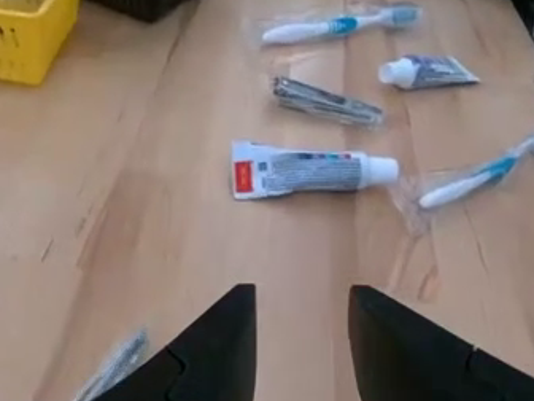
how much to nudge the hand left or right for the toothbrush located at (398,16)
Around 0.114 m right.
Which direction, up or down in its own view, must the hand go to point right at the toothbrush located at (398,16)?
Direction: up.
